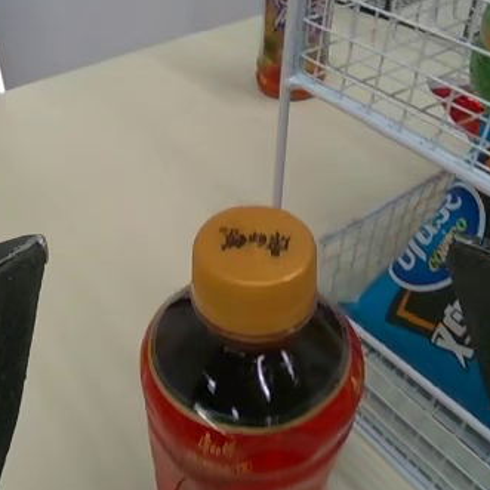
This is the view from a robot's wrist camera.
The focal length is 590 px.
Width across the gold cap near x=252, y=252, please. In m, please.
approximately 0.029 meters
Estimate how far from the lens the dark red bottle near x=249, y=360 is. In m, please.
approximately 0.147 meters
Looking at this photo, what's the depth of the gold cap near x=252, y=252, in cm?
approximately 13.7 centimeters
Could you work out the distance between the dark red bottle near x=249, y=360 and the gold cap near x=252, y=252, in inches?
approximately 1.2 inches
